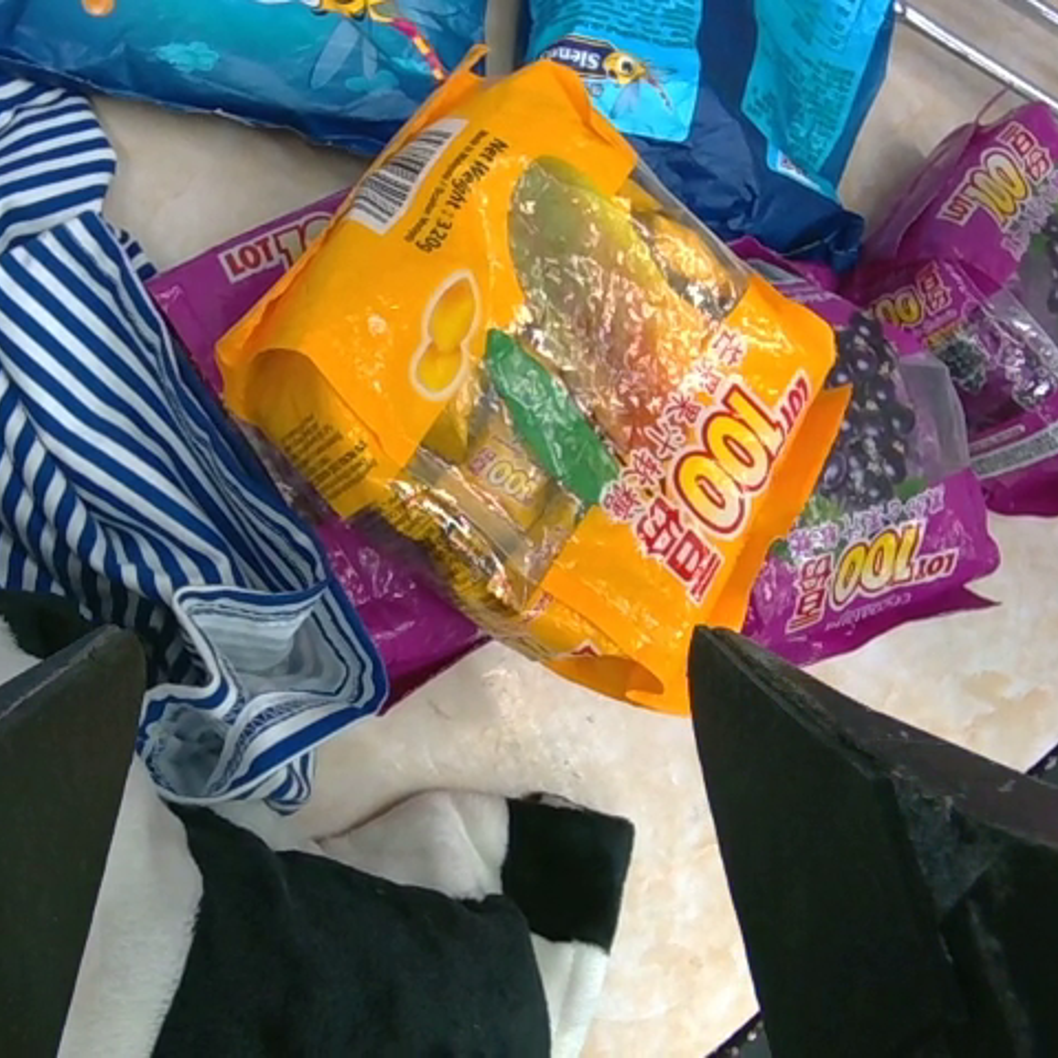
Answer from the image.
To place the purple candy bag at column 1056, row 307 at the orange candy bag at column 519, row 364, the robot would have to move it horizontally to the left in the image.
Pushing the orange candy bag at column 519, row 364 to the purple candy bag at column 1056, row 307 moves it, in depth from the camera, farther
